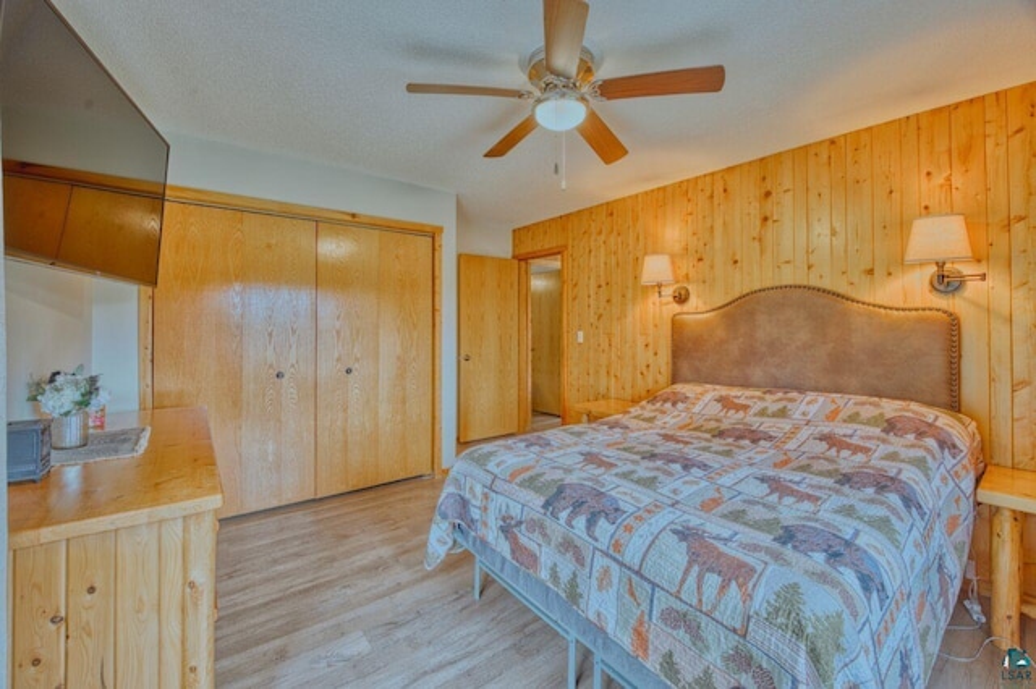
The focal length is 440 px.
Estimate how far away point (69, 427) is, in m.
1.42
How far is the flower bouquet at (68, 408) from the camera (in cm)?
141.1
